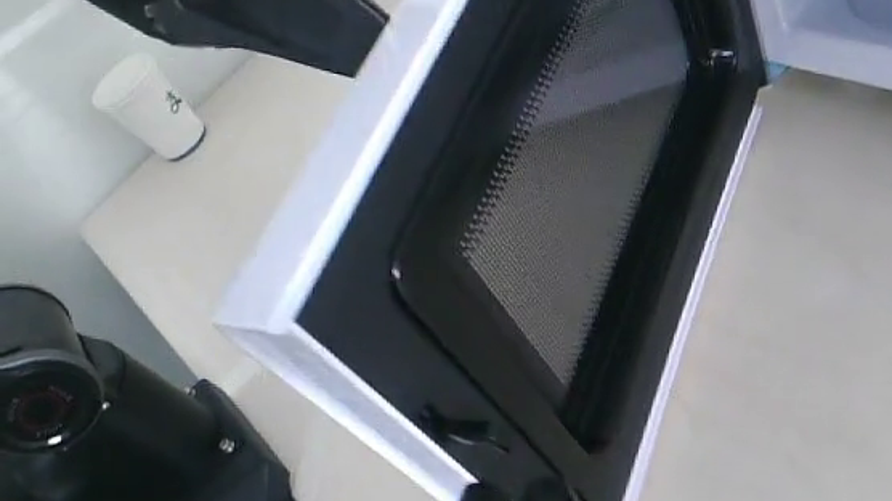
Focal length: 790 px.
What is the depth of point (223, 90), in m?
0.910
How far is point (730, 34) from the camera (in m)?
0.467
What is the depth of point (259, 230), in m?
0.716
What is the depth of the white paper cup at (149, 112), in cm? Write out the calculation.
Physical span ≈ 6.6 cm
Endpoints: (129, 133), (174, 87)
Apparent span = sqrt((174 - 129)^2 + (133 - 87)^2) = 64 px
Distance = focal length * physical span / apparent span = 790 * 6.6 / 64 = 81.5 cm
